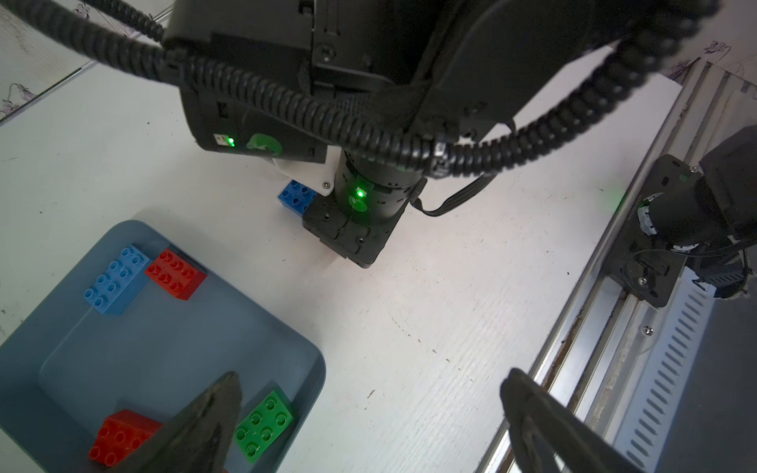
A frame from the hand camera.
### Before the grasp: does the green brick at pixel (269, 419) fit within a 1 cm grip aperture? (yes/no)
no

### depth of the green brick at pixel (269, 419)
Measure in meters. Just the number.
0.245

